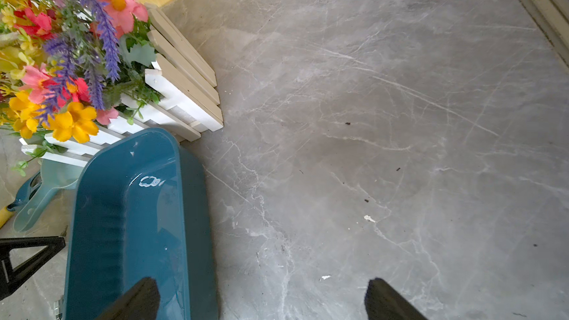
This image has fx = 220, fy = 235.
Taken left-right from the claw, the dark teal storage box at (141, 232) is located 16.4 centimeters left.
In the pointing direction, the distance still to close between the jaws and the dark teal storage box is 17.4 centimeters.
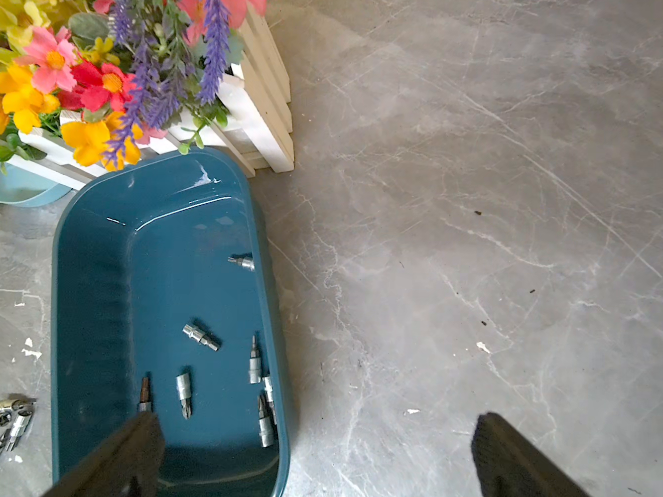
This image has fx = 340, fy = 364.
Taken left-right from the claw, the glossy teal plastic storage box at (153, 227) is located 15.4 centimeters left.
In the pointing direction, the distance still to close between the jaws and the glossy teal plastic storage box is 22.7 centimeters.
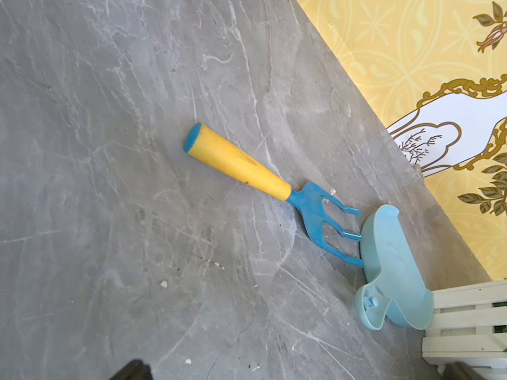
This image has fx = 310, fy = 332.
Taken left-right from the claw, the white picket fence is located 20.0 centimeters right.
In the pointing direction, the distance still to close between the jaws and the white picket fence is 19.4 centimeters.
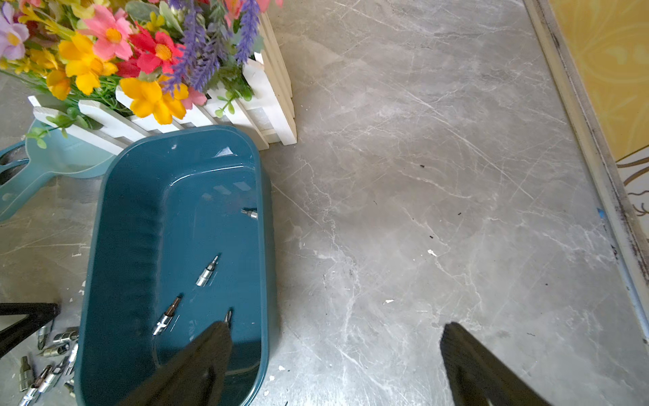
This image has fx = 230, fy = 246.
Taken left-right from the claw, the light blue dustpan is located 36.1 centimeters left.
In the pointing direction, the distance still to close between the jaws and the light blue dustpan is 24.2 centimeters.
